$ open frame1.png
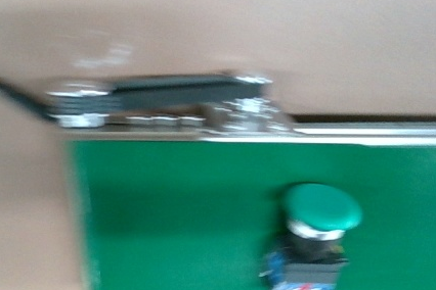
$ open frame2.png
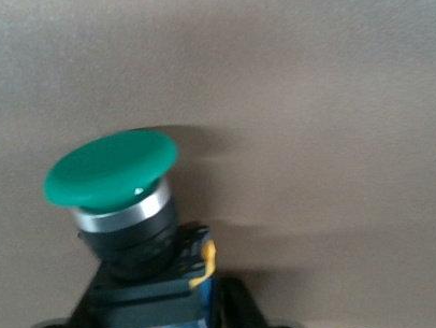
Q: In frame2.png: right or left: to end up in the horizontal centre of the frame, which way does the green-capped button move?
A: Right
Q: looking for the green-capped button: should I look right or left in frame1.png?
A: Right
